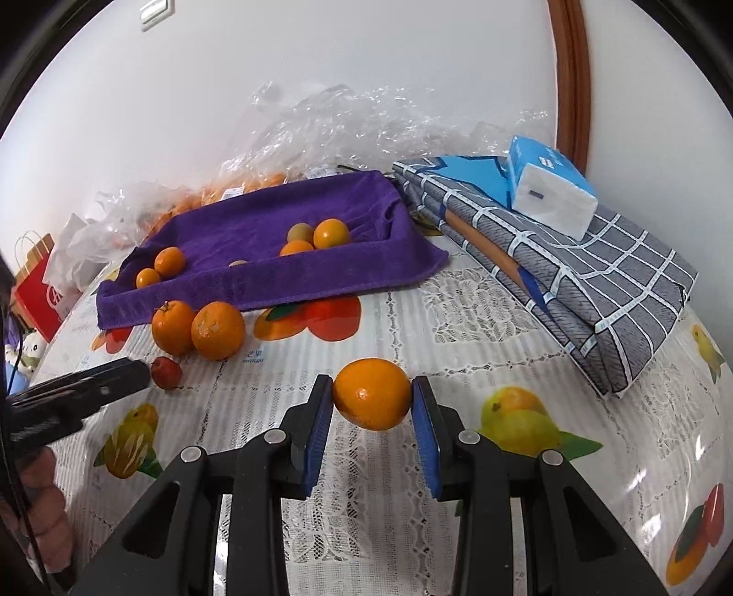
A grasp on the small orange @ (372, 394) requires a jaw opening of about 3.1 centimeters.
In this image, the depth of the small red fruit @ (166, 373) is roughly 15.5 centimeters.
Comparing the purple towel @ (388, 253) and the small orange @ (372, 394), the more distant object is the purple towel.
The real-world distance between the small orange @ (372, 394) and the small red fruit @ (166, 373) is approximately 15.3 centimeters.
